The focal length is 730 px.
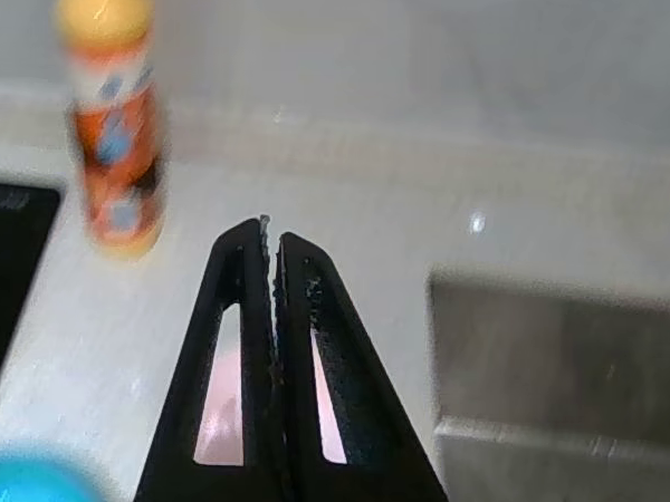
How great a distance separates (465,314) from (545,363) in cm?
11.2

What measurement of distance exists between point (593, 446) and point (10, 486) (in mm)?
557

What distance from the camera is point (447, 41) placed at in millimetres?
570

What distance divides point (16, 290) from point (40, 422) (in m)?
0.108

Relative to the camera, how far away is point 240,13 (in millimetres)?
551

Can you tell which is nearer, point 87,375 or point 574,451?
point 87,375

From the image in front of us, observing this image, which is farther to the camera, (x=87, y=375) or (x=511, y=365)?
(x=511, y=365)

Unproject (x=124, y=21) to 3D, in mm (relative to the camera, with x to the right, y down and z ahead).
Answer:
(-119, -130, 400)

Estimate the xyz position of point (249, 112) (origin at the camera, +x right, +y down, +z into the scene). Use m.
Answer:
(-0.073, -0.117, 0.614)

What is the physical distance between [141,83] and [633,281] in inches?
15.65

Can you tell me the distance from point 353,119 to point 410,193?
77mm

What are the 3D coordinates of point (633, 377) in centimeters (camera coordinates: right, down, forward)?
(25.2, 11.0, 67.9)

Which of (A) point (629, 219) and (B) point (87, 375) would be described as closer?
(B) point (87, 375)

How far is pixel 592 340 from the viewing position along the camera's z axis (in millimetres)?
646

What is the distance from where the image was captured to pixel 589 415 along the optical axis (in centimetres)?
71.9

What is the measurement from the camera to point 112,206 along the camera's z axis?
19.24 inches

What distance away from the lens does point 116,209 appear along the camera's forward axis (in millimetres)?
491

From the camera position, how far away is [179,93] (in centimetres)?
60.2

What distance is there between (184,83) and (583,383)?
0.435m

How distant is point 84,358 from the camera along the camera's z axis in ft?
1.520

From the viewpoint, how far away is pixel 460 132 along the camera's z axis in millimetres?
631
